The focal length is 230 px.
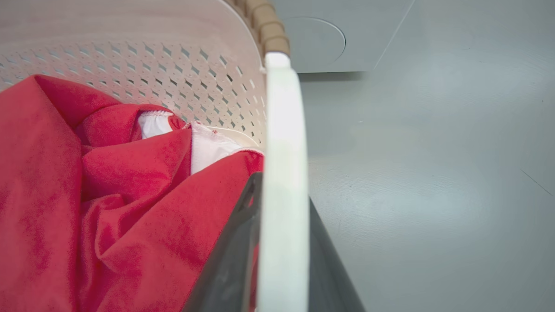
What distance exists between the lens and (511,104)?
0.221 m

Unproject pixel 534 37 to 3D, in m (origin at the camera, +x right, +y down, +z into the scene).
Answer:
(0.274, -0.127, 0.231)

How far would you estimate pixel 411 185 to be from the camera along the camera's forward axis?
0.736ft

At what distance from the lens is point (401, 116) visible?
0.243m

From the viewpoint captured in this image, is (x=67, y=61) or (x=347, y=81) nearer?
(x=67, y=61)

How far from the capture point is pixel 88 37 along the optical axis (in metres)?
0.162

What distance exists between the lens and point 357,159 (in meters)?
0.239

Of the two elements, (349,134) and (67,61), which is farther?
(349,134)

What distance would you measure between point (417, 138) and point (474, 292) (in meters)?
0.153

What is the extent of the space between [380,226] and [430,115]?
12.8 cm

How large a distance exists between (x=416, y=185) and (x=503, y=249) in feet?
0.309

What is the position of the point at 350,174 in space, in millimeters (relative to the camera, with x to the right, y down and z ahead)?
(76, 19, 235)

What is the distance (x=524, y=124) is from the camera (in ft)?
0.701

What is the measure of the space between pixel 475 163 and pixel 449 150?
0.088ft

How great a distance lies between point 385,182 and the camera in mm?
230

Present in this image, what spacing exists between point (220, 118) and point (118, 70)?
0.085 meters

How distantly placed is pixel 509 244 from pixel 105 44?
375 mm

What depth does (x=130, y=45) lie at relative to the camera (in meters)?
0.167

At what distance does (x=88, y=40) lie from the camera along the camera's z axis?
0.540 ft

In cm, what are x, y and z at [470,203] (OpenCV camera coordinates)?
(18.6, 4.6, 20.9)
